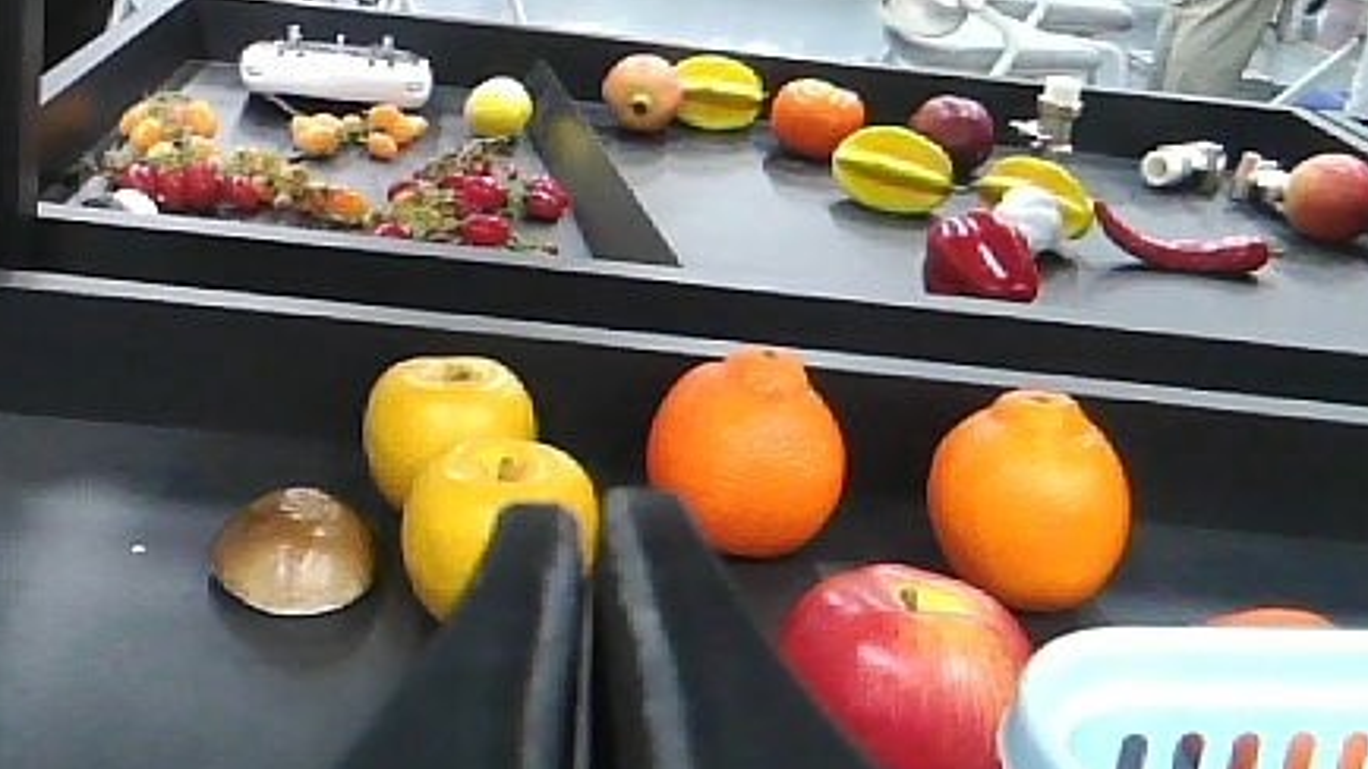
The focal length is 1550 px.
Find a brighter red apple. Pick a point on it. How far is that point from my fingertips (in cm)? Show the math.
Where the fingertips would meet: pixel (592, 592), depth ≈ 12.0 cm
Brighter red apple: pixel (1331, 190), depth ≈ 130.4 cm
Forward = object depth - fingertip depth = 130.4 - 12.0 = 118.4 cm
Right of the fingertips ≈ 61.8 cm
Down from the fingertips ≈ -4.1 cm
Distance = sqrt(forward^2 + right^2 + down^2) = sqrt(118.4^2 + 61.8^2 + (-4.1)^2) = 133.6 cm
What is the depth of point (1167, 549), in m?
0.780
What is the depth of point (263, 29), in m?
1.439
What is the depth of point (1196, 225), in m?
1.338
